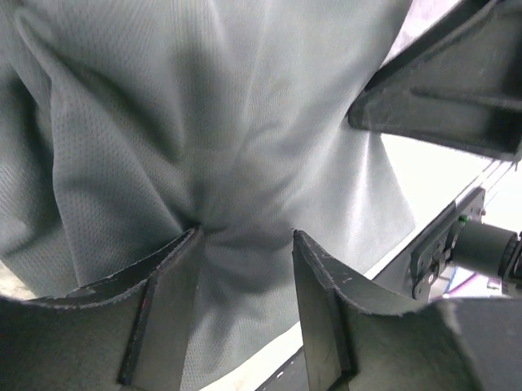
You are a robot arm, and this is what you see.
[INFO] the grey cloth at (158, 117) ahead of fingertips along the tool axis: 0.5in
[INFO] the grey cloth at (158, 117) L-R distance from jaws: Left by 1.2in
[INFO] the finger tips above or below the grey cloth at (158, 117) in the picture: Below
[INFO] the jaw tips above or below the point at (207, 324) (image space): Above
